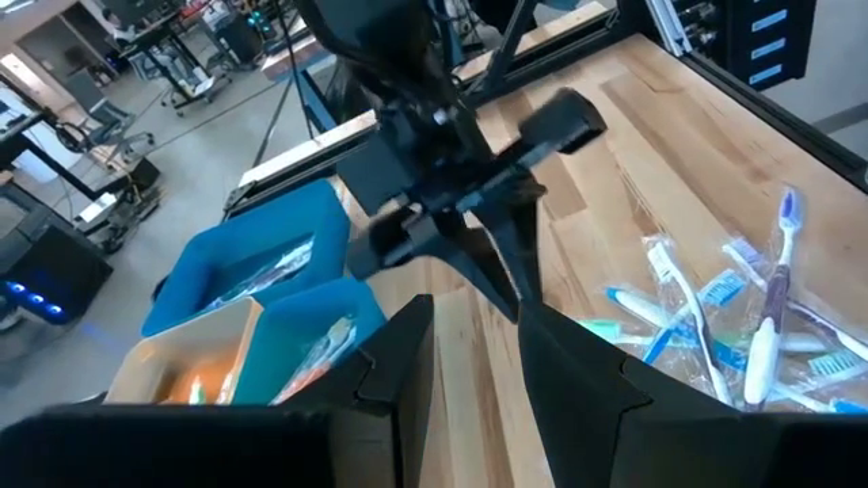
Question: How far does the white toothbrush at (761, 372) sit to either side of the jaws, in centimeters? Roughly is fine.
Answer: 19 to the right

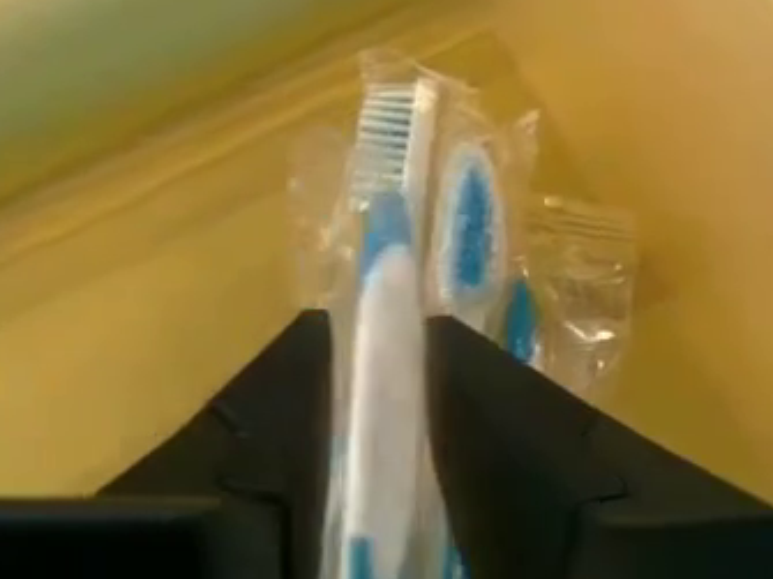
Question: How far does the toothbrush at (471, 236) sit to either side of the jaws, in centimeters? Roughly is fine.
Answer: 2 to the right

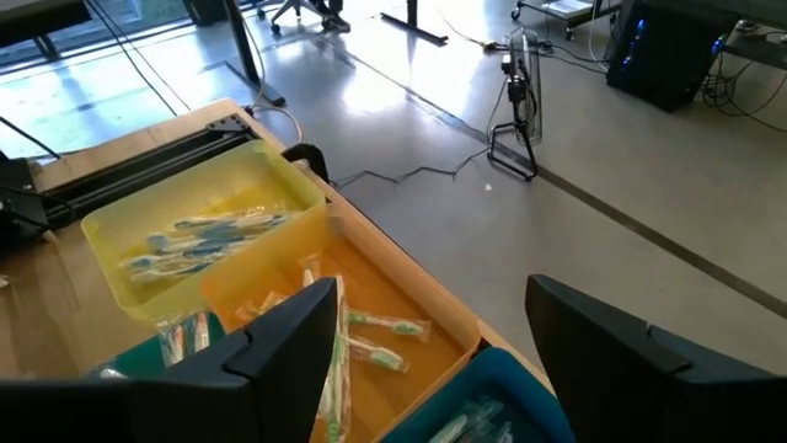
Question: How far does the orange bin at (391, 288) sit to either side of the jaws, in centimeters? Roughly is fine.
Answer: 2 to the left

